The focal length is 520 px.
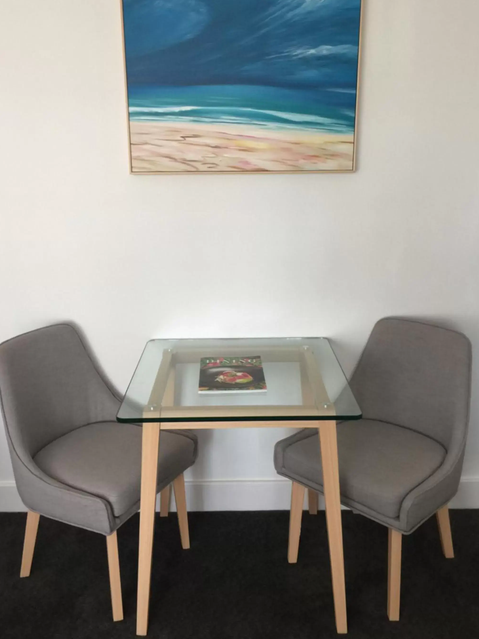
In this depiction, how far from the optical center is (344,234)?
2.09m

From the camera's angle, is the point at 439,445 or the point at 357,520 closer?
the point at 439,445

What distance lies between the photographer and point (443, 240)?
2099mm

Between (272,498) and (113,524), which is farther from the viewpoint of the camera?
(272,498)

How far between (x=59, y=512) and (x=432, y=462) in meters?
1.27

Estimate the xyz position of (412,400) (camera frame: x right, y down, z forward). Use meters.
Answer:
(0.67, 0.31, 2.03)

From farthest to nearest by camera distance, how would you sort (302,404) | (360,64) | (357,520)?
(357,520), (360,64), (302,404)

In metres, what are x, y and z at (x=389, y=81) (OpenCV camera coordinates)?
(0.56, -0.89, 1.93)

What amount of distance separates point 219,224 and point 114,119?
56cm

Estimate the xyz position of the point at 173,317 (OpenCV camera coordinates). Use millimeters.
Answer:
(-276, -9, 2172)

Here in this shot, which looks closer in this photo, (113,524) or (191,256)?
(113,524)

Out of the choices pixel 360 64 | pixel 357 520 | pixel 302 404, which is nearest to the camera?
pixel 302 404

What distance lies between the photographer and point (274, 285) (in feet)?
7.03

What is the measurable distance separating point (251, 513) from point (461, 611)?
0.89m

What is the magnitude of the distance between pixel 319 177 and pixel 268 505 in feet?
4.72

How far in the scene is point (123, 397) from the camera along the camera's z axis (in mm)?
2065

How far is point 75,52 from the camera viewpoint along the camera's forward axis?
190 cm

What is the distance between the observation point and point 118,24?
1877 millimetres

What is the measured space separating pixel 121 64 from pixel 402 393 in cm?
164

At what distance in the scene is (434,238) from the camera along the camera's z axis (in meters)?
2.09

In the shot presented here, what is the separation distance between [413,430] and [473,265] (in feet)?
2.35

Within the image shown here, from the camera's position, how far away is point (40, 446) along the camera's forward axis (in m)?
1.96

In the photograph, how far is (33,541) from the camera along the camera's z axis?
77.2 inches
